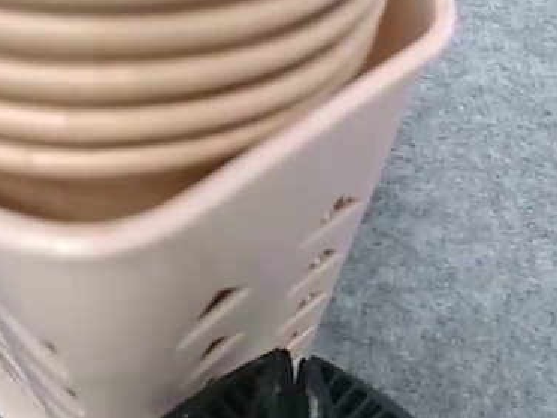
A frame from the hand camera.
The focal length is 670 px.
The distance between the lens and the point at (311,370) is 5 inches.
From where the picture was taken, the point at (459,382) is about 9 inches away.
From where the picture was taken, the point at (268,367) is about 5 inches away.
